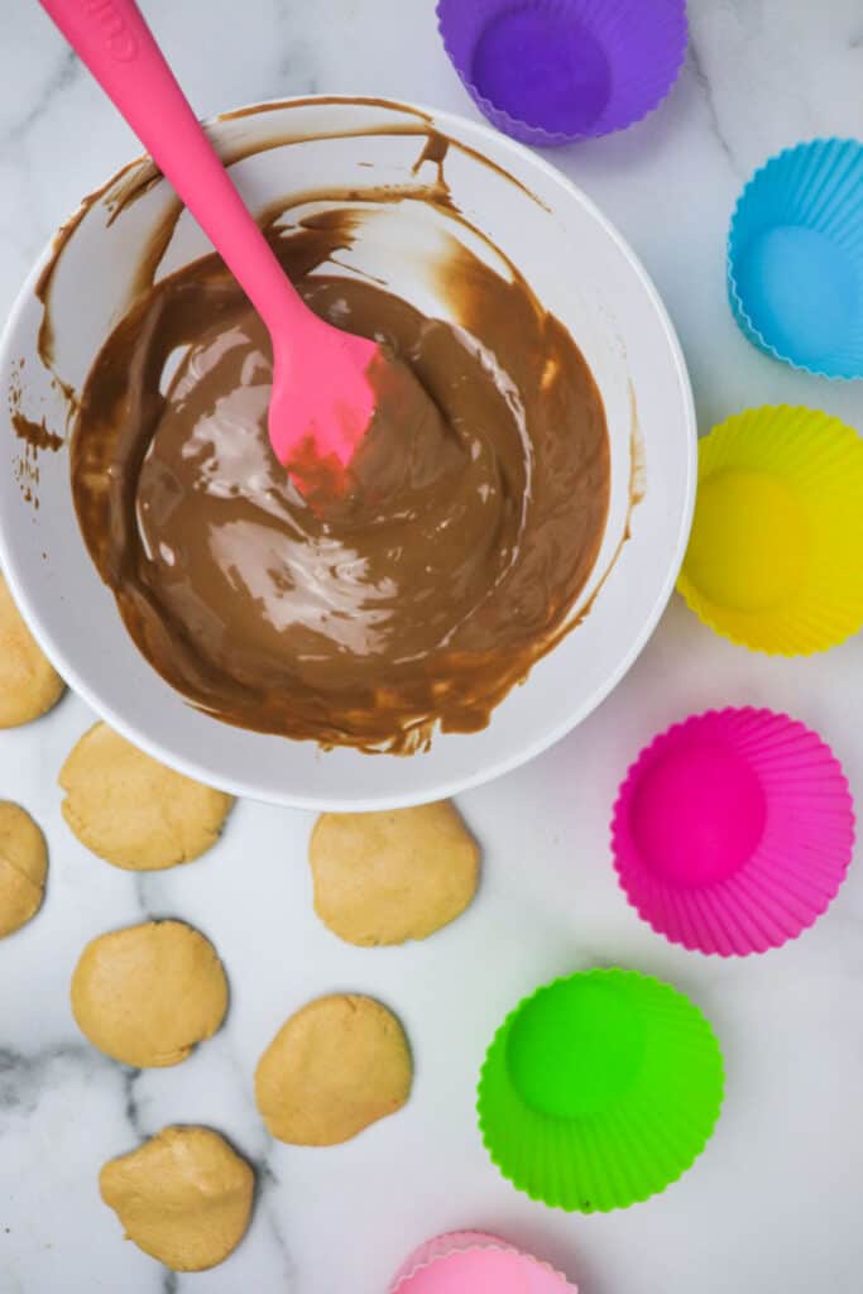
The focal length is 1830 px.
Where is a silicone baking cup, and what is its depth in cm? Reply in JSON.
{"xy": [599, 1091], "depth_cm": 52.7}
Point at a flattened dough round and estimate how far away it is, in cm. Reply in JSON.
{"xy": [137, 805], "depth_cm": 51.7}
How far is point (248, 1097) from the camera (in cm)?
52.2
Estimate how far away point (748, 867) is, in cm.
52.3
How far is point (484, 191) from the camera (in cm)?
46.6
